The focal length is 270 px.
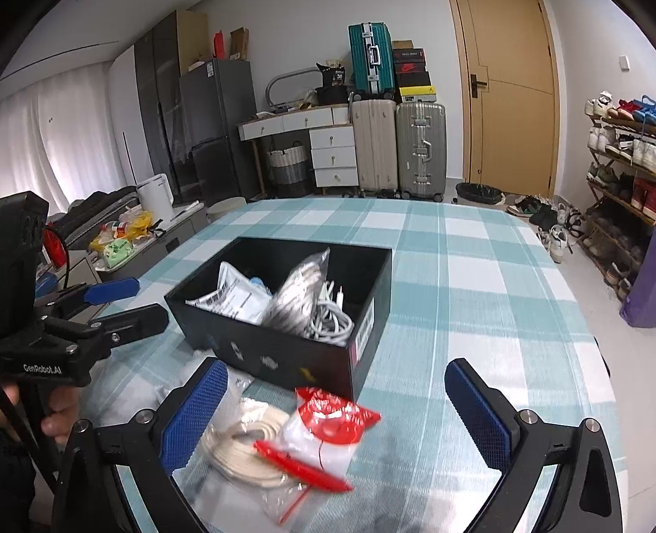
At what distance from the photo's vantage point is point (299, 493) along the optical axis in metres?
0.12

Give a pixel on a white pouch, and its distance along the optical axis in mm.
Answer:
(233, 296), 247 mm

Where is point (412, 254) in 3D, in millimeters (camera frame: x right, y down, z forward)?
(119, -18, 362)

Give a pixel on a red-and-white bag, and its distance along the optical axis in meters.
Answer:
(328, 424), 0.140 meters

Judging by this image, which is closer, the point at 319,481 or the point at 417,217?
the point at 319,481

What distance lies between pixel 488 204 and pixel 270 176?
1851 millimetres

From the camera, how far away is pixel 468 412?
0.08 metres

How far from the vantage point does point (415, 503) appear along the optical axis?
0.351 ft

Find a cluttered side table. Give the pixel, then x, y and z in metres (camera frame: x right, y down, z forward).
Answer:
(149, 258), at (-0.692, -0.043, 0.854)

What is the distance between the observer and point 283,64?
6.258 ft

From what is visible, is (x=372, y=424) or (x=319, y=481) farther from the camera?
(x=372, y=424)

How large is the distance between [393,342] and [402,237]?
220mm

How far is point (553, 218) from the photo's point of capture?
1.26m

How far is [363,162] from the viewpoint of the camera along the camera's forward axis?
185.0 centimetres

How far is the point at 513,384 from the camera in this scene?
0.17m

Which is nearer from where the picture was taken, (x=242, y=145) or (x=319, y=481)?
(x=319, y=481)

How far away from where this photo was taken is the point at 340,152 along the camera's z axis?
1.86 meters

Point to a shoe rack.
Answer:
(625, 169)

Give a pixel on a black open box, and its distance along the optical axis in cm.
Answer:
[280,355], 16.9 cm

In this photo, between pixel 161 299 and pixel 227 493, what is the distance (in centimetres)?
30.1

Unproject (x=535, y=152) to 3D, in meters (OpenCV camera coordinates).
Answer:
(1.811, -1.068, 1.643)

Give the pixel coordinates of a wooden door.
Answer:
[509,88]

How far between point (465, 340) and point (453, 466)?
0.406ft
